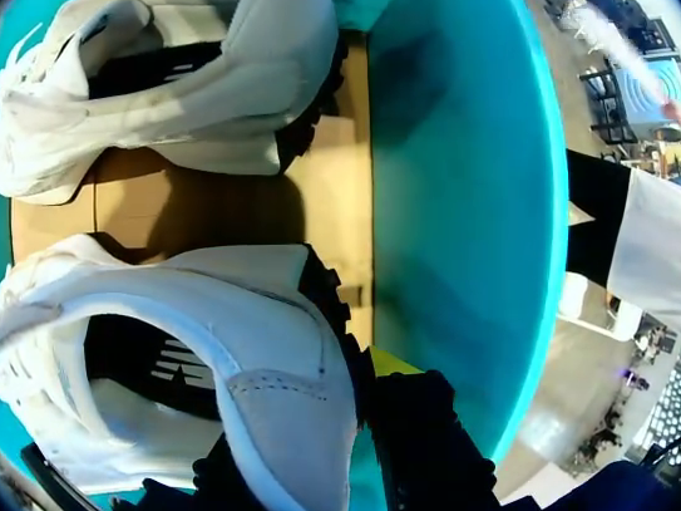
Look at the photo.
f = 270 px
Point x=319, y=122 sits 0.16 m from the camera.
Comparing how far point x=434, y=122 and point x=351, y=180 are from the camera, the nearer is point x=434, y=122.
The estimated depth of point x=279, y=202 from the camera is 0.16 m.
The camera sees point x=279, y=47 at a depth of 0.06 m.
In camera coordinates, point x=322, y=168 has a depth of 0.17 m.
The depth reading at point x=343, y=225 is 0.18 m.
